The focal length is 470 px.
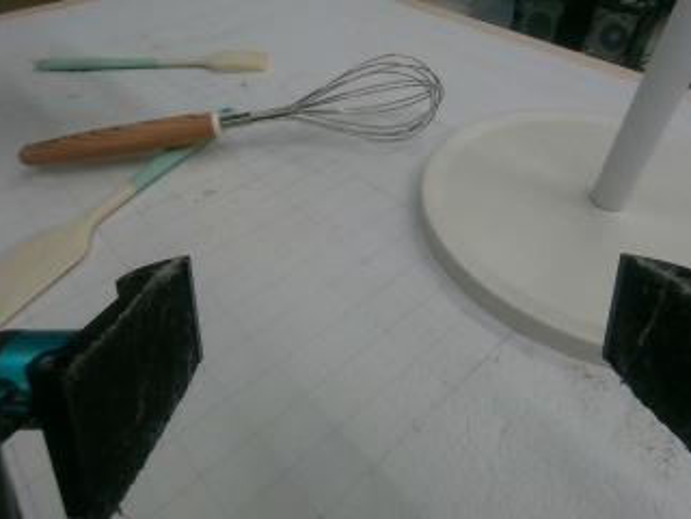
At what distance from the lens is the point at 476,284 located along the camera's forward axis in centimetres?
22.1

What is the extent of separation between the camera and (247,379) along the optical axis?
0.198 m

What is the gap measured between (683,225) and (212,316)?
24.5 cm

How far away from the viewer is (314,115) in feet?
1.151

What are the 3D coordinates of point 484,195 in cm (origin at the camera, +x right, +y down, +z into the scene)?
(7.9, -3.6, 26.4)

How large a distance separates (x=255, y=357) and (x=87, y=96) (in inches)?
11.80

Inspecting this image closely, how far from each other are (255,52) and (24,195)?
23.2 cm

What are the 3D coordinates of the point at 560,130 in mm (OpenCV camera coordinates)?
(144, -86, 312)

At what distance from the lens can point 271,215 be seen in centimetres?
27.3

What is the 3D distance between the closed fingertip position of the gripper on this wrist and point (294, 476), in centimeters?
9.7

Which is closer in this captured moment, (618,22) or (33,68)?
(33,68)

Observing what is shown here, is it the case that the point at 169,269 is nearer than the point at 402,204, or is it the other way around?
the point at 169,269

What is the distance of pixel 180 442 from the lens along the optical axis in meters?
0.179

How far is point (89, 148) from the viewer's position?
29.2 cm

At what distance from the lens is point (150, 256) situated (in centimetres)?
25.0

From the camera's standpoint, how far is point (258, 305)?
0.741ft

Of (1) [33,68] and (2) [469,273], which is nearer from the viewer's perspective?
(2) [469,273]

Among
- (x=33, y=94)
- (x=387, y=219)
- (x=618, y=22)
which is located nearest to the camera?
(x=387, y=219)

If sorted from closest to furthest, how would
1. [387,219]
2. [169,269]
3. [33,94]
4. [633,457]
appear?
[169,269], [633,457], [387,219], [33,94]

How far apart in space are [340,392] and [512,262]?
0.343 feet

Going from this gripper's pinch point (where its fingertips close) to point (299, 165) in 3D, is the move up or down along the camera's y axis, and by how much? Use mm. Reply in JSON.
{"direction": "up", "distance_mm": 68}

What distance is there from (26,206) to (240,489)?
0.732 feet

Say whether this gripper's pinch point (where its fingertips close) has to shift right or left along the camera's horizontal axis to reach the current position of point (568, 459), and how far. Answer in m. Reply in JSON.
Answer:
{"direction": "right", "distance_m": 0.072}

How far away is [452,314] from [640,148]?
0.407ft

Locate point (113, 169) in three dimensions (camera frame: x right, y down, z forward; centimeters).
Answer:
(-15.2, -5.8, 30.7)

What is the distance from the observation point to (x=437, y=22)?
19.27 inches

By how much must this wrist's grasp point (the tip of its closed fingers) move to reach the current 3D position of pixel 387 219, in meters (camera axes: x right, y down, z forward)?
(0.013, -0.029, 0.156)
